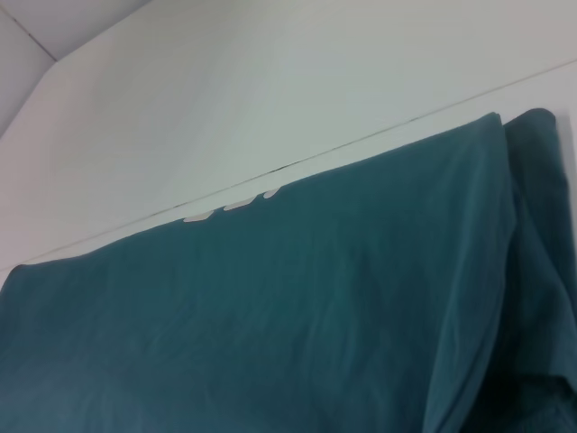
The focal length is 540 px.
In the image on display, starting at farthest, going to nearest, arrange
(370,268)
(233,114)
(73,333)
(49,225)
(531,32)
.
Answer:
1. (49,225)
2. (233,114)
3. (73,333)
4. (531,32)
5. (370,268)

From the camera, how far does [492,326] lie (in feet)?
0.821

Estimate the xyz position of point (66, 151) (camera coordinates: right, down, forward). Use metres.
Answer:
(-0.316, -0.094, 0.766)

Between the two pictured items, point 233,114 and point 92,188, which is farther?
point 92,188

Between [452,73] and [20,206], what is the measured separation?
593 mm

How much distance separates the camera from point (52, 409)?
0.409 m

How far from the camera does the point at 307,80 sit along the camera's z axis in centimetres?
50.3

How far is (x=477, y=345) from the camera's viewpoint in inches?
9.79

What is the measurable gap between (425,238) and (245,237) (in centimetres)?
14.9

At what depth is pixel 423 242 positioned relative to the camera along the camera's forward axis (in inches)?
11.92

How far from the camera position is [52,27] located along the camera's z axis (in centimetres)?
108.9

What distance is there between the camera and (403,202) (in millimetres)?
331

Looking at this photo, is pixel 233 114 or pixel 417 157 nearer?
pixel 417 157

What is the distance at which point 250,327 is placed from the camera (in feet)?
1.122

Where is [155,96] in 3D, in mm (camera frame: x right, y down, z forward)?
(-176, -157, 702)

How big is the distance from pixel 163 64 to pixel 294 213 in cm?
46.2

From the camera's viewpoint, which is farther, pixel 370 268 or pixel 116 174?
pixel 116 174

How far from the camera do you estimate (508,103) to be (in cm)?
34.0

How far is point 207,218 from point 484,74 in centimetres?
23.6

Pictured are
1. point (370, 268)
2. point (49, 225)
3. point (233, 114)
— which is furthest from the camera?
point (49, 225)

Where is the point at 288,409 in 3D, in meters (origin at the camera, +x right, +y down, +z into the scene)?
(-0.002, 0.100, 0.287)

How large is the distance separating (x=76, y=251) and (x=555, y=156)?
0.448 metres

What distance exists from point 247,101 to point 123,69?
15.27 inches
